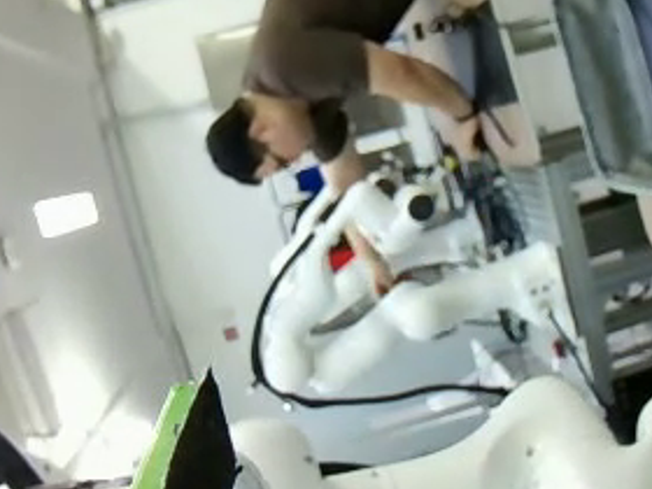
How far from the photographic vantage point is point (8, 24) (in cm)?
424.4

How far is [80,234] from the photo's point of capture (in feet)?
15.53

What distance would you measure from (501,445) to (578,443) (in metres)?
0.08

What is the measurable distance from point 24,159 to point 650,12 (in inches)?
149.91

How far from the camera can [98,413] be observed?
164.16 inches

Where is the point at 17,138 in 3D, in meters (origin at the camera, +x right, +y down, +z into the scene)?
(-1.549, -0.502, 4.072)

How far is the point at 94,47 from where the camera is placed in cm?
583.9

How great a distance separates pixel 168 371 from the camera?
5634mm

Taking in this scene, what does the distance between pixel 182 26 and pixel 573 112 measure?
4536mm

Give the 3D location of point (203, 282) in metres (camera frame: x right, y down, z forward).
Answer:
(-0.867, 0.278, 6.018)

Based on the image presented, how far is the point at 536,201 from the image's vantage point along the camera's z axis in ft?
6.56

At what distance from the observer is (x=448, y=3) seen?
2.08m

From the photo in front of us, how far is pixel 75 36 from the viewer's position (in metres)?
5.52

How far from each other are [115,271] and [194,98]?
1439 mm

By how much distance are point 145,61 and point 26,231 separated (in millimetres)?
2370

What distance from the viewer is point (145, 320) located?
557.6 cm

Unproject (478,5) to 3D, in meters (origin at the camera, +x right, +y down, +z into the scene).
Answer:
(0.354, -0.558, 1.928)
